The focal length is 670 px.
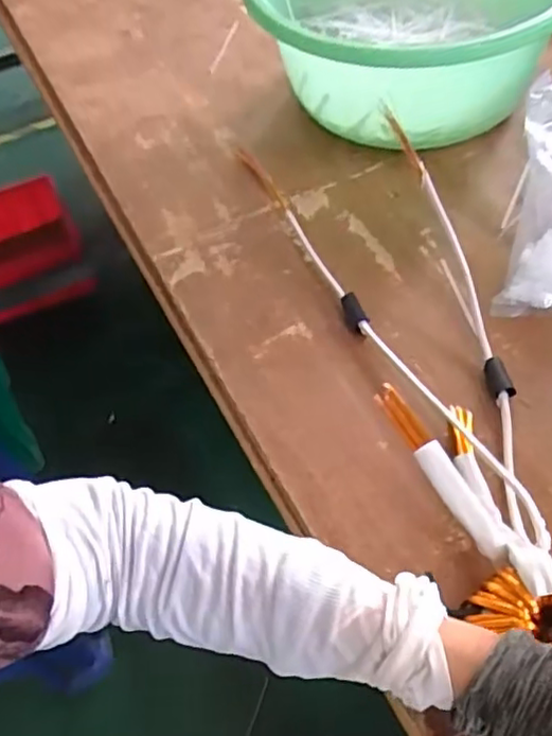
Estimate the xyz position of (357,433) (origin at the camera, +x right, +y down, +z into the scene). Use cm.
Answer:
(6.1, 5.3, 49.0)

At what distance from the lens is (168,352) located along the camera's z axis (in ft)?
5.715

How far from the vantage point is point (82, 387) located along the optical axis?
1768 mm

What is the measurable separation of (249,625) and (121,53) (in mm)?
787

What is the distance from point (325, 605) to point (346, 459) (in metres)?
0.175

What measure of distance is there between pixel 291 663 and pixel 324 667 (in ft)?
0.059

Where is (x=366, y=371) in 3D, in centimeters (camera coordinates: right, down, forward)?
(7.3, 0.9, 53.1)

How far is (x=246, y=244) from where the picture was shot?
645 mm

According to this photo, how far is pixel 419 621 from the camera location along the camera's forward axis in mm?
296

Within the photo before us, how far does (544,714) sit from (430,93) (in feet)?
1.738

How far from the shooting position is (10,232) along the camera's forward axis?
1800 mm

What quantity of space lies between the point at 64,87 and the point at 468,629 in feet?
2.470

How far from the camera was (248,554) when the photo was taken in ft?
1.097

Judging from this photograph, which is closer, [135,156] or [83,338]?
[135,156]

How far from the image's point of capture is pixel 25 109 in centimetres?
221.8

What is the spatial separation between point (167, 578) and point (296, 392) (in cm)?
22.3

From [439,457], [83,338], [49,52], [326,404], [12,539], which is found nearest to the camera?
[12,539]

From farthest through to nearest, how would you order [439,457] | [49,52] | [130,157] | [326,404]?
[49,52]
[130,157]
[326,404]
[439,457]

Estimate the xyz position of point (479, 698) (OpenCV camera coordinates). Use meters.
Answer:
(0.092, 0.151, 0.274)

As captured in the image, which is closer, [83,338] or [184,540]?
[184,540]

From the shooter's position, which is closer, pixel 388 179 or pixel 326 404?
pixel 326 404

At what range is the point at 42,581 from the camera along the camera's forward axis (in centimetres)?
30.3

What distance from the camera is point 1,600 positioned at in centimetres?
28.2
